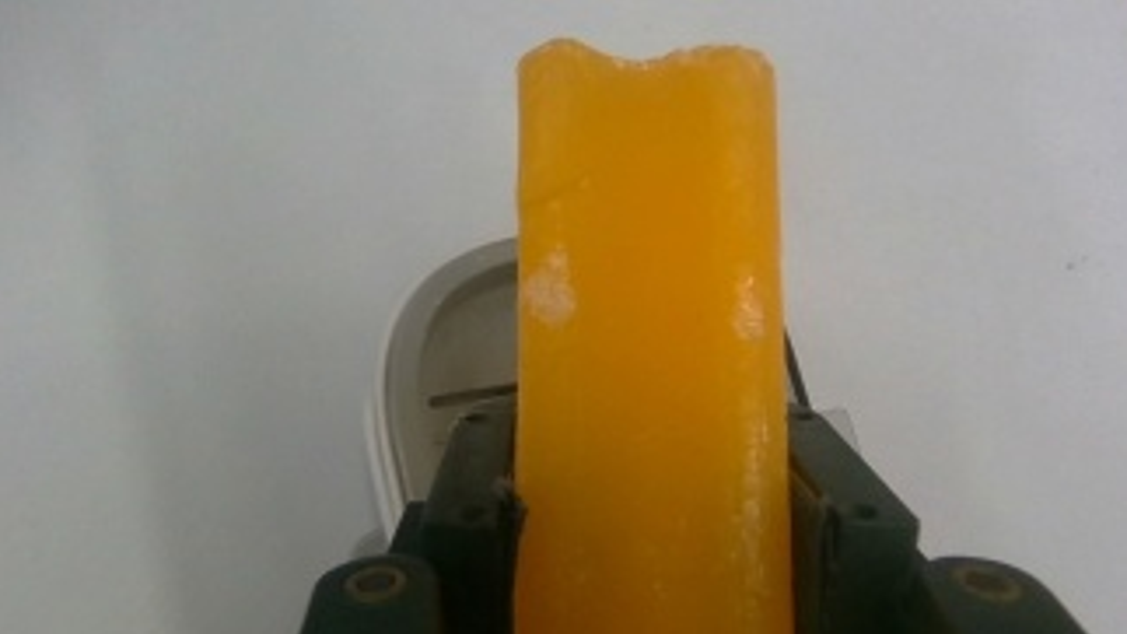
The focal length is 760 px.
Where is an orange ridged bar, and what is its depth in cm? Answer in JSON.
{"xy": [649, 460], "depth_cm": 8.0}
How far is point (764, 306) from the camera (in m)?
0.08
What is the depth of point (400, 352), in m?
0.15
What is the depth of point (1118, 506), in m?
0.21
